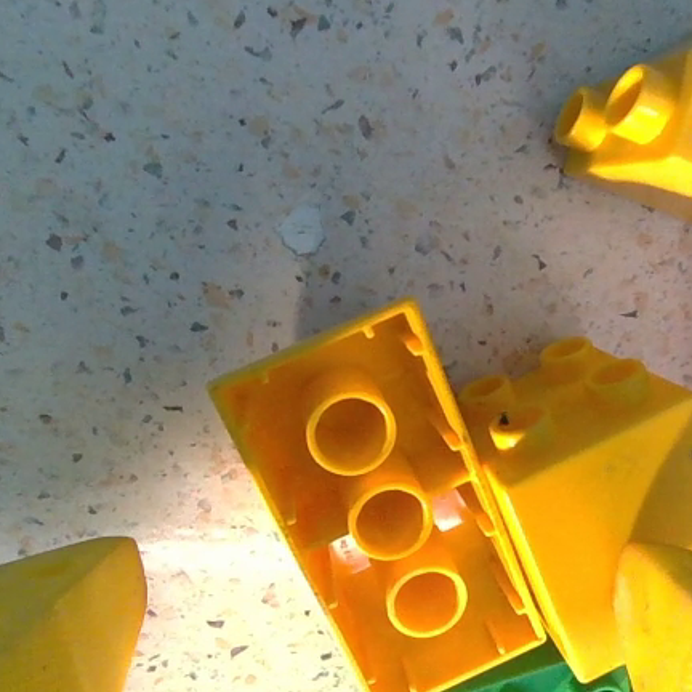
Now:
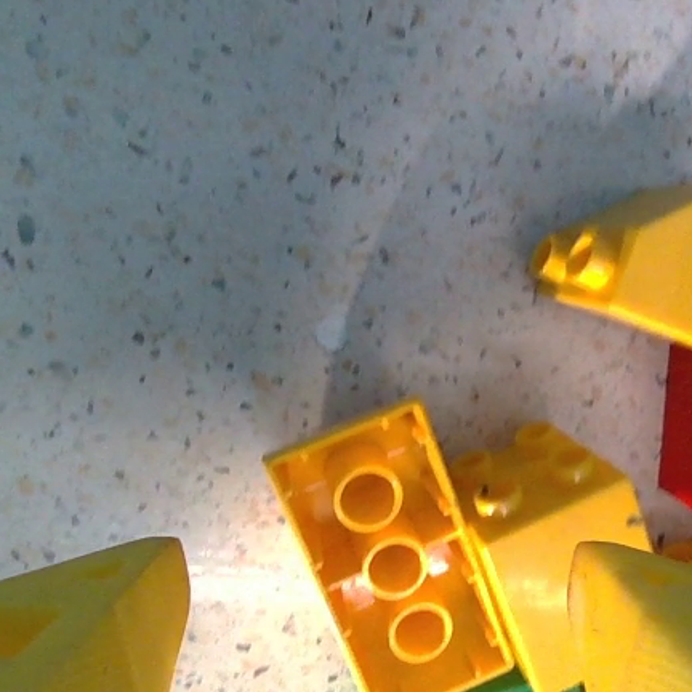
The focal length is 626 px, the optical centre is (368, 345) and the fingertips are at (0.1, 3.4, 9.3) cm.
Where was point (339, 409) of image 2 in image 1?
[317, 327]
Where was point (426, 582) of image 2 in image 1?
[432, 538]
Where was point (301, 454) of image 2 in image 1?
[261, 376]
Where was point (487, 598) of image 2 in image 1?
[511, 555]
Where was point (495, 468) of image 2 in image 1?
[516, 394]
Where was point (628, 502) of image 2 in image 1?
out of view
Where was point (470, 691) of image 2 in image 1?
[492, 671]
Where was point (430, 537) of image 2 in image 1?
[434, 482]
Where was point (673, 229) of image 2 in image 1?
out of view
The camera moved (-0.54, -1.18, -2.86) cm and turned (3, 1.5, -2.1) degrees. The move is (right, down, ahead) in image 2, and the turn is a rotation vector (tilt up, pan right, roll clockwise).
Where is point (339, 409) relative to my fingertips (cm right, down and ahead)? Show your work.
Same point in image 1: (317, 327)
Lens distortion: small
Without the rotation = (317, 327) rotated by (-3, -1.5, 2.1) degrees = (301, 358)
Parallax in y = 358 - 409 = -51 px
Pixels from centre = 358 - 345 = 13 px
Depth = (focal length * move down - pixels from centre * move ahead) / parallax = (626 * (-1.18) - 13 * (-2.86)) / (-51) = (-738.68 - (-37.18)) / (-51) = -701.5 / (-51) = 13.8 cm
Right of the camera = (x - centre x) * depth / focal length = (339 - 368) * 13.8 / 626 = -0.6 cm
Down from the camera = (y - centre y) * depth / focal length = (409 - 345) * 13.8 / 626 = 1.4 cm
Offset = (right, down, depth) - fingertips = (-0.6, 1.4, 13.8) - (0.1, 3.4, 9.3) = (-0.7, -2.0, 4.5) cm
If I closed now, would that point be between the fingertips? no
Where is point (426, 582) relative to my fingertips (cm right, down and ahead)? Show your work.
Same point in image 1: (432, 538)
Lens distortion: small
Without the rotation = (432, 538) rotated by (-3, -1.5, 2.1) degrees = (409, 576)
Parallax in x = 409 - 426 = -17 px
Pixels from centre = 409 - 368 = 41 px
Depth = (focal length * move right - pixels from centre * move ahead) / parallax = (626 * (-0.54) - 41 * (-2.86)) / (-17) = (-338.04 - (-117.26)) / (-17) = -220.78 / (-17) = 13.0 cm
Right of the camera = (x - centre x) * depth / focal length = (426 - 368) * 13.0 / 626 = 1.2 cm
Down from the camera = (y - centre y) * depth / focal length = (582 - 345) * 13.0 / 626 = 4.9 cm
Offset = (right, down, depth) - fingertips = (1.2, 4.9, 13.0) - (0.1, 3.4, 9.3) = (1.1, 1.5, 3.7) cm
If I closed now, would that point be between the fingertips? no
